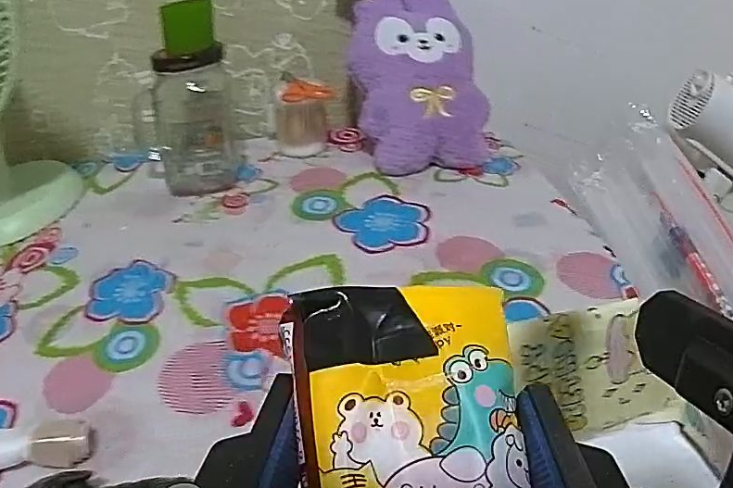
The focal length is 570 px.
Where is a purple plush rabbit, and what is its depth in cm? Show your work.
Location: (422, 81)
Endpoints: (345, 78), (475, 70)
Size in pixels = sqrt((475 - 345)**2 + (78 - 70)**2) = 130 px
True size ~ 13.7 cm
Distance from the camera = focal length * true size / size in pixels = 570 * 13.7 / 130 = 60.1 cm
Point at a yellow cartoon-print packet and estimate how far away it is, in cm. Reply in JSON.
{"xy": [426, 469], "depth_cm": 9.8}
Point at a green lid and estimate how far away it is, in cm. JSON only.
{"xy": [188, 28], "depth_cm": 46.3}
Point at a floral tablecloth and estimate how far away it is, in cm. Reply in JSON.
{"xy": [125, 303], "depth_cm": 39.0}
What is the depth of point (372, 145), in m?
0.633
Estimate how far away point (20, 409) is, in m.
0.294
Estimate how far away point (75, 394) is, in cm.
31.0
